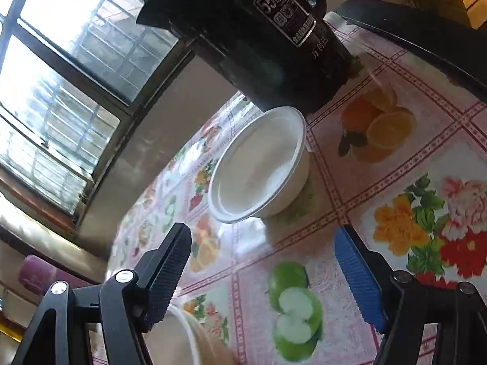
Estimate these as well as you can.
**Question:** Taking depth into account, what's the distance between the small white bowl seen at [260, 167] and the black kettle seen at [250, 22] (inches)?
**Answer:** My estimate is 6.6 in.

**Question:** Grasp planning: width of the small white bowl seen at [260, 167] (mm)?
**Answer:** Somewhere near 121 mm.

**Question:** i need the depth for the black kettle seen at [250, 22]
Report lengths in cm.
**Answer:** It's roughly 23.3 cm from the lens.

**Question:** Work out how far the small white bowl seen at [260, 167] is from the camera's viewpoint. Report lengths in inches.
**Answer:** The camera is 11.6 in from the small white bowl seen at [260, 167].

